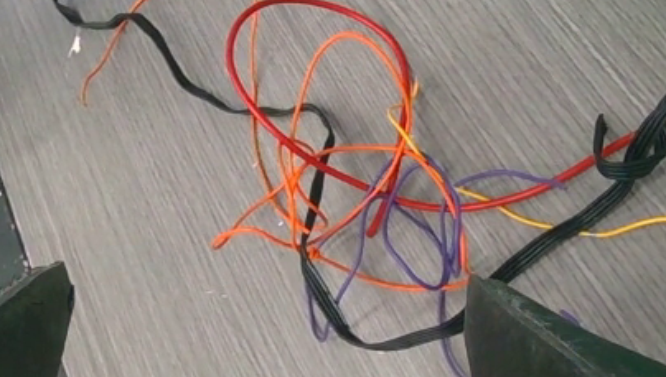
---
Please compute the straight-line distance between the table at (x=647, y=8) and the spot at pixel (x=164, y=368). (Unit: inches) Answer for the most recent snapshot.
11.2 inches.
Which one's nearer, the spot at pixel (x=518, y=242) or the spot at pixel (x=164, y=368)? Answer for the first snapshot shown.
The spot at pixel (x=518, y=242).
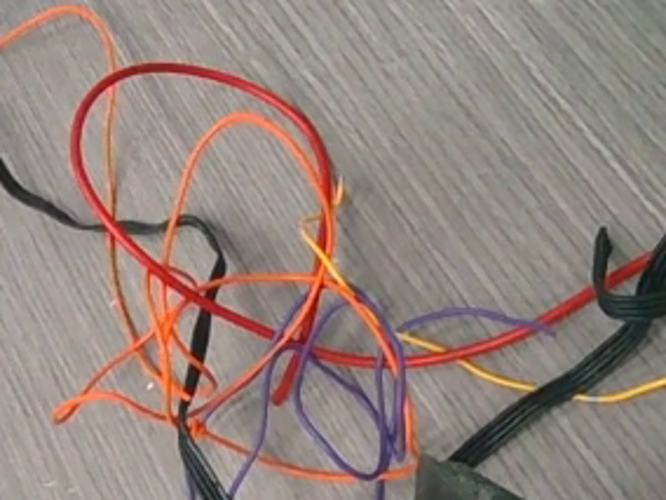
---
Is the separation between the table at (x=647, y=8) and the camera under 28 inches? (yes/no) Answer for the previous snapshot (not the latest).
Yes.
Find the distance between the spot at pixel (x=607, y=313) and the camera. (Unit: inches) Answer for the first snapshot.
11.0 inches.
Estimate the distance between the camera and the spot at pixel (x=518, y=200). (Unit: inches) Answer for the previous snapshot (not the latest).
11.8 inches.
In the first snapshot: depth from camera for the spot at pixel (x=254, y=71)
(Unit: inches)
14.6 inches.
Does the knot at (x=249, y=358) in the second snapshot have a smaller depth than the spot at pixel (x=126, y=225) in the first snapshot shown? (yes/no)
Yes.
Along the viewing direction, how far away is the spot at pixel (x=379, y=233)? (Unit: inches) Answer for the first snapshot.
13.0 inches.
